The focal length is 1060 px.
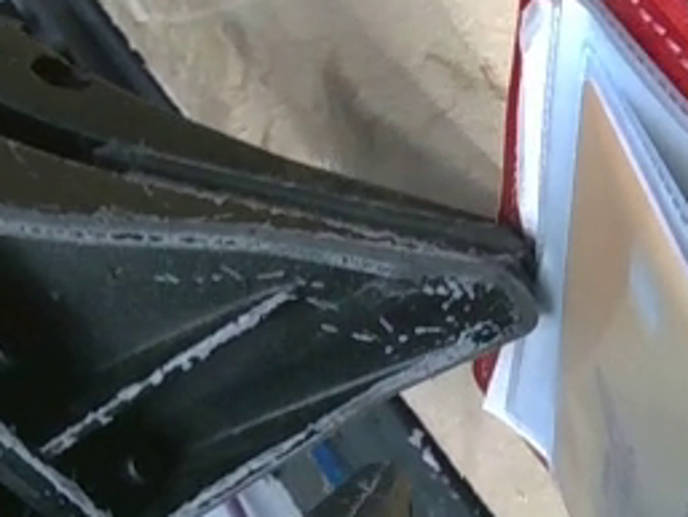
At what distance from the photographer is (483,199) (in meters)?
0.181

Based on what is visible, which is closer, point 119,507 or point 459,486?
point 119,507

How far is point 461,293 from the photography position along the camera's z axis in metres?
0.159

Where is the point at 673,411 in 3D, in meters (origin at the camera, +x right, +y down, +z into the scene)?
(0.038, 0.017, 0.116)

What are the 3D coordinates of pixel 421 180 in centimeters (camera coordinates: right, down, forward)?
(1.5, -1.4, 20.1)

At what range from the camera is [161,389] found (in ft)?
0.585

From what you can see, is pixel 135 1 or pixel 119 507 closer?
pixel 119 507

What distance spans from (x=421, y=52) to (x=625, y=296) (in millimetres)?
72

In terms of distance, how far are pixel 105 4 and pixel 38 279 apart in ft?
0.755

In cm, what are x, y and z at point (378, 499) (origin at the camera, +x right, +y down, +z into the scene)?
(0.4, 2.9, 12.6)

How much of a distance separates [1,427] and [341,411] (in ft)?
0.166

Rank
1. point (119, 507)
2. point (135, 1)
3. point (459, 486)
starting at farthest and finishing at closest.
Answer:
point (135, 1) > point (459, 486) > point (119, 507)

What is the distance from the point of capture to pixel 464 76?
0.565 ft

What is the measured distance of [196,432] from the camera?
7.19 inches

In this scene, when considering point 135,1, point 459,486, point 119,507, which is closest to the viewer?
point 119,507

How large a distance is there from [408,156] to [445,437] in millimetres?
69

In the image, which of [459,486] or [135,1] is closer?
[459,486]

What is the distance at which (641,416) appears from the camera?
0.414 feet

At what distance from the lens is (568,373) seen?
0.154 m

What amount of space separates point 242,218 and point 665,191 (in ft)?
0.214

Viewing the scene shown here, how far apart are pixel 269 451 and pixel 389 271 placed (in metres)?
0.039

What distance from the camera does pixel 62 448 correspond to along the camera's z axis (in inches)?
6.82

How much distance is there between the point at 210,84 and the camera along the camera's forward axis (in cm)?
30.3
